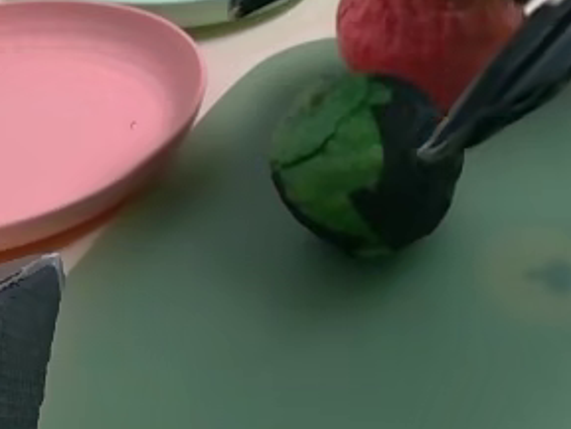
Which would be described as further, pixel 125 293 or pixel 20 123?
pixel 20 123

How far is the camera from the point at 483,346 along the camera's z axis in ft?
0.756

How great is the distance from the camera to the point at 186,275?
263mm

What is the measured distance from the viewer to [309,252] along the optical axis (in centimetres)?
26.8

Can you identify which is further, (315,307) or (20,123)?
(20,123)

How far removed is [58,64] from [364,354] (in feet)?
0.764

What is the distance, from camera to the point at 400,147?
0.225 metres

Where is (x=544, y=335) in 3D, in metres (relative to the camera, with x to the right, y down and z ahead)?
(0.077, 0.036, 0.233)

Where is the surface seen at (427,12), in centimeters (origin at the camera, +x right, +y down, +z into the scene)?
(5.2, -7.4, 28.8)

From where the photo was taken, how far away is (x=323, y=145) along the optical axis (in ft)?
0.750

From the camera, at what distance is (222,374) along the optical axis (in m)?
0.228

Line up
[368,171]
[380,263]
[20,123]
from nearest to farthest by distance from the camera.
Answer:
[368,171] < [380,263] < [20,123]

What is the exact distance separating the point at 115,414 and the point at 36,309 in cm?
13.9

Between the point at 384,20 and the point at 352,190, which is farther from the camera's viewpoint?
the point at 384,20

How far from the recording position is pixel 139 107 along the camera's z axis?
34.7cm

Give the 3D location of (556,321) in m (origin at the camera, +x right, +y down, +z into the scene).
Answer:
(0.082, 0.032, 0.238)

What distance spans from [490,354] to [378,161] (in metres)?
0.065

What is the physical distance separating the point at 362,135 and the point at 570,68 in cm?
6.1

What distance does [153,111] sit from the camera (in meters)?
0.344

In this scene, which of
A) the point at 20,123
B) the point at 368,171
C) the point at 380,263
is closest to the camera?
the point at 368,171

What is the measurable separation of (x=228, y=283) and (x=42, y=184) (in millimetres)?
97

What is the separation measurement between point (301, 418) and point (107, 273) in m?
0.091

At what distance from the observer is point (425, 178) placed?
0.754ft
